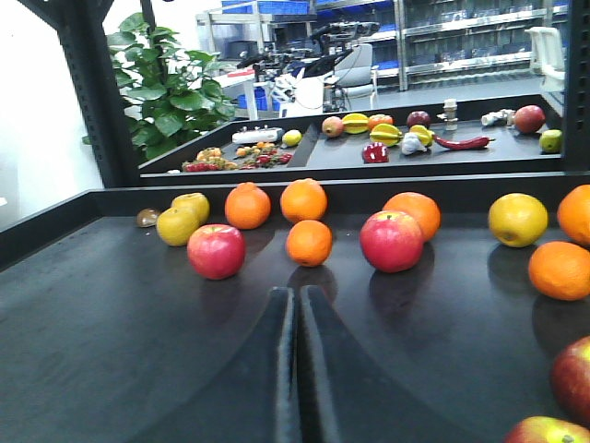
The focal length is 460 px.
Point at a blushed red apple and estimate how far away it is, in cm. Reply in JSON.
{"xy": [216, 248], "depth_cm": 72.8}
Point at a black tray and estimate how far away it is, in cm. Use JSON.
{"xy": [125, 348], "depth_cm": 61.5}
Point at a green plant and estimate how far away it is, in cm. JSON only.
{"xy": [175, 101], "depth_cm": 247.8}
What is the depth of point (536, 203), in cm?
70.3
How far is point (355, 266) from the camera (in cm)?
74.6
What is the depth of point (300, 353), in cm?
10.5
